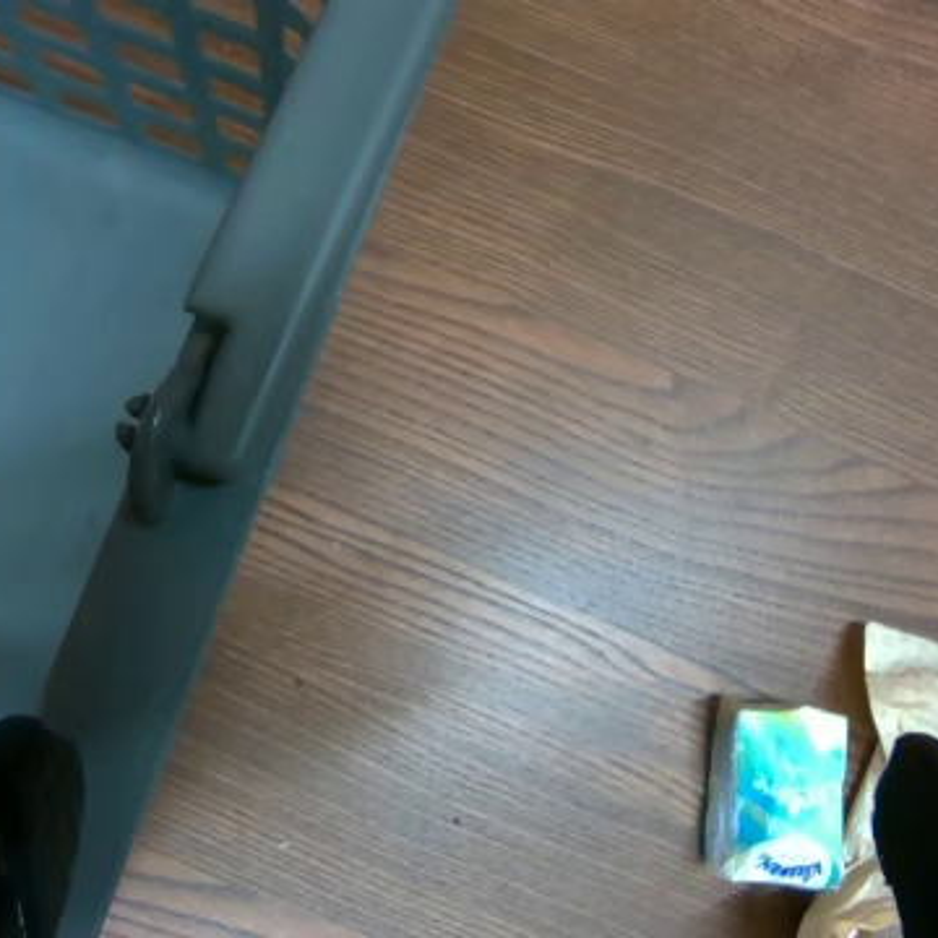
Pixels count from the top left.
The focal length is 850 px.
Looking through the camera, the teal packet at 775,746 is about 35 cm away.
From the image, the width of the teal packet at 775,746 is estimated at 5 cm.
